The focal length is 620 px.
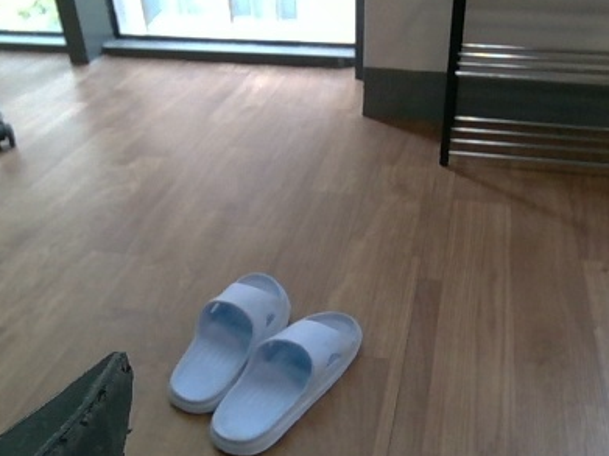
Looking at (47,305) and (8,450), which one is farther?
(47,305)

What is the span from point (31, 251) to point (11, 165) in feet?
1.201

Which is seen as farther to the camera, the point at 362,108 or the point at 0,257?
the point at 362,108

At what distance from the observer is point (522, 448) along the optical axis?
2.217ft

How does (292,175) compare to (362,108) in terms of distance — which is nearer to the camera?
(292,175)

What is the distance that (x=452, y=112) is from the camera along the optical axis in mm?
1267

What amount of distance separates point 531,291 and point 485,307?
0.281 ft

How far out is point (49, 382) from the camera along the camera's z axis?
799 mm

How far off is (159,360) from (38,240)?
0.395 m

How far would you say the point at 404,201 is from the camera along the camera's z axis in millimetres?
1150

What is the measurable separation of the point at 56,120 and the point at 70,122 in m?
0.035

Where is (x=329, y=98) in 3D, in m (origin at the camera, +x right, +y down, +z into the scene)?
(0.066, -0.336, 1.614)

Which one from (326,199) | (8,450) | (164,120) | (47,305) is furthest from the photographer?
(164,120)

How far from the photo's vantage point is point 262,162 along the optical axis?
4.294 feet

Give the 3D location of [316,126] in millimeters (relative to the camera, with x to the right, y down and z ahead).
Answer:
(31, -238, 1465)

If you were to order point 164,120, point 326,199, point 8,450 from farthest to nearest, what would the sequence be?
point 164,120, point 326,199, point 8,450

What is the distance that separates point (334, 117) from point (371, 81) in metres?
0.129

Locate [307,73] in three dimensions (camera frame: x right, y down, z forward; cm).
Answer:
(1.1, -44.1, 178.0)

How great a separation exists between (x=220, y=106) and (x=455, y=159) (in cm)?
62.5

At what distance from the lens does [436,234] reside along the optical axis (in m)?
1.051

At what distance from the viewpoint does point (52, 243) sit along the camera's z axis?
3.506 feet

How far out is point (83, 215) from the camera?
3.747ft

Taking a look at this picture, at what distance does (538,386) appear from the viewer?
74.9cm
